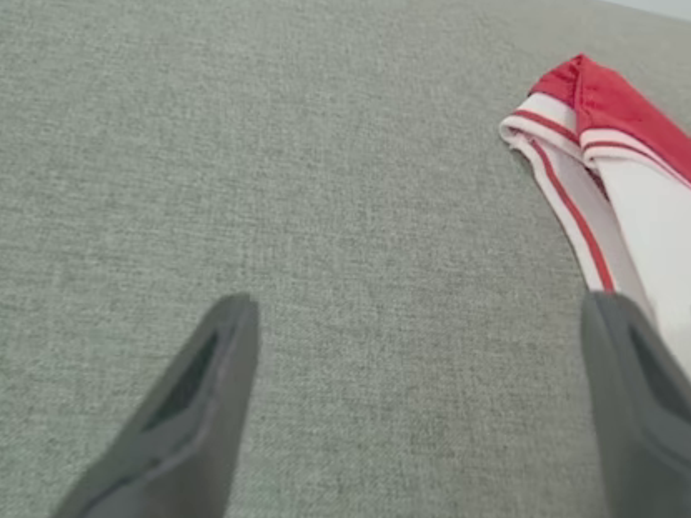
What's the depth to the point at (x=560, y=57) in millimetres? -> 364 millimeters
Depth-wise, how much farther is the point at (x=217, y=69) than the point at (x=405, y=430) in millimetres? -> 87 millimeters
Looking at this photo, what's the depth of the point at (x=135, y=219) in millimetres? -> 223 millimeters
